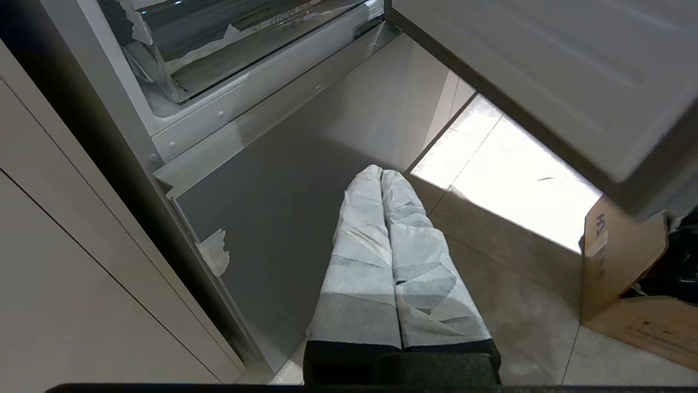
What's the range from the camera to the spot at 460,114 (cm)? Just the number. 169.7
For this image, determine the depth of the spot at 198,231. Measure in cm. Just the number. 47.5
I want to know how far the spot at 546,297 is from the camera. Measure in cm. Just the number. 112.0
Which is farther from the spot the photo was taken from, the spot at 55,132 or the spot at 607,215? spot at 607,215
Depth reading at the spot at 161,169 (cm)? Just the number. 44.5
